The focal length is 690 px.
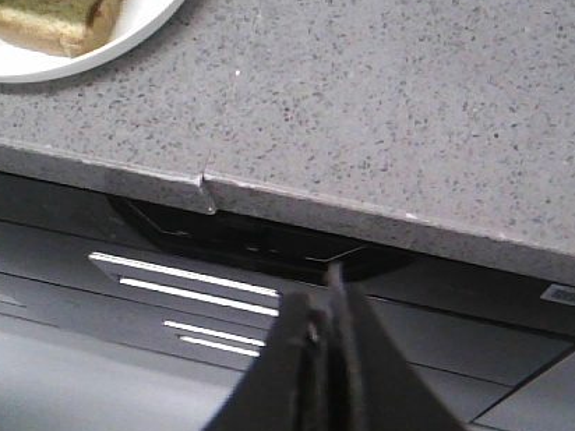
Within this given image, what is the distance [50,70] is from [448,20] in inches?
7.63

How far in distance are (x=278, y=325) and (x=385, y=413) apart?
26 millimetres

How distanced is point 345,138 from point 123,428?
0.916m

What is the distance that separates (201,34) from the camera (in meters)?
0.346

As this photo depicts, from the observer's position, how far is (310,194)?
0.308 metres

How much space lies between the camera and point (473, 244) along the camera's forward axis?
305 mm

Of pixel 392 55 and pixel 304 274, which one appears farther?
pixel 304 274

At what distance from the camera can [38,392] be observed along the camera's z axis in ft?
3.742

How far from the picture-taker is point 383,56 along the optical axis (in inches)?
13.05

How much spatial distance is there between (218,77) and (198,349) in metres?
0.692

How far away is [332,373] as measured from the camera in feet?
0.323

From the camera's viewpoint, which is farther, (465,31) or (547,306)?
(547,306)

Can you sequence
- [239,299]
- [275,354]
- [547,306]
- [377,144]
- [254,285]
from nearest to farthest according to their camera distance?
1. [275,354]
2. [377,144]
3. [547,306]
4. [254,285]
5. [239,299]

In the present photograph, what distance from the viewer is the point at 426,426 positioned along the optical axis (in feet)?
0.248

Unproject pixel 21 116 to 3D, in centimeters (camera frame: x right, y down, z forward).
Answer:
(-12.9, -4.8, 33.7)

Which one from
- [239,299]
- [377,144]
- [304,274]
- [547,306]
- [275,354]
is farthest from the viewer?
[239,299]

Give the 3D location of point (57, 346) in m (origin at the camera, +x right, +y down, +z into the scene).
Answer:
(-0.372, 0.211, 1.162)

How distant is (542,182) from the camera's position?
0.983 feet

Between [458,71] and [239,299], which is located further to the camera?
[239,299]

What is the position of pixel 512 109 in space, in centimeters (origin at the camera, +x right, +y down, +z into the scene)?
(10.5, -4.9, 31.4)

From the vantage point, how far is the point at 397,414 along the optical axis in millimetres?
78

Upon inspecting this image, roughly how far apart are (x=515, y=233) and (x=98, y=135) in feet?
0.642

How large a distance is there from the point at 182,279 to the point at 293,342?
1.646 feet
